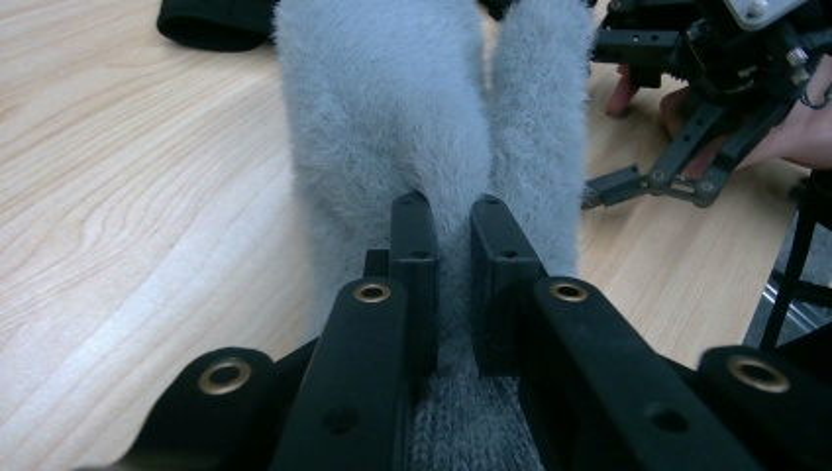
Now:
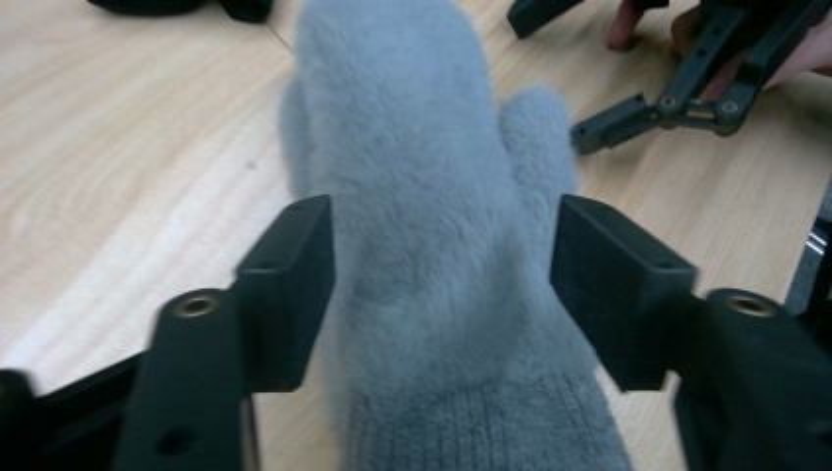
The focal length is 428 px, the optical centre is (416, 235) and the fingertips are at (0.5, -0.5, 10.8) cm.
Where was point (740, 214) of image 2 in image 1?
[708, 270]
